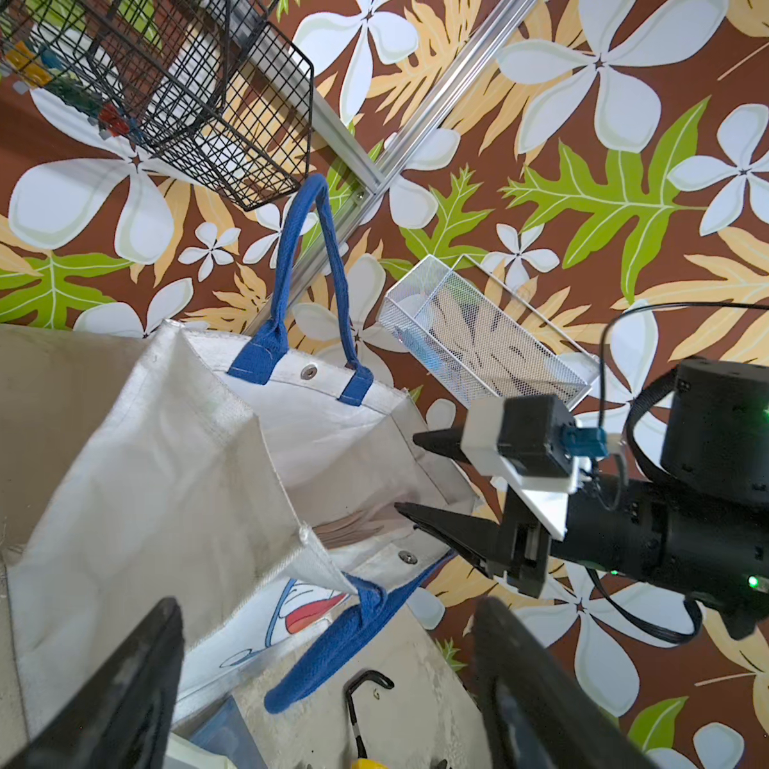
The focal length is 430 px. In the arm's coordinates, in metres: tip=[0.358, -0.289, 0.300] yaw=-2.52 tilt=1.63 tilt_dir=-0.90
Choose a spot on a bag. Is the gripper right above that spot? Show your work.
Bag: at (249, 446)
Where the gripper would land: below the image
Error right in the image ≈ -0.010 m
Error up in the image ≈ 0.130 m
Image right, in the arm's axes = (cos(yaw), sin(yaw)) = (cos(-2.52), sin(-2.52)) = (-0.813, -0.582)
Image up, in the arm's axes = (-sin(yaw), cos(yaw)) = (0.582, -0.813)
Move = error right × image right + error up × image up = -0.010 × (-0.813, -0.582) + 0.130 × (0.582, -0.813) = (0.084, -0.100) m
Goal = tip + move = (0.358, -0.289) + (0.084, -0.100) = (0.442, -0.389) m
Length of the move = √(0.084² + (-0.100)²) = 0.131 m
Lined up (within 0.02 m)? 0.131 ≥ 0.02, so no
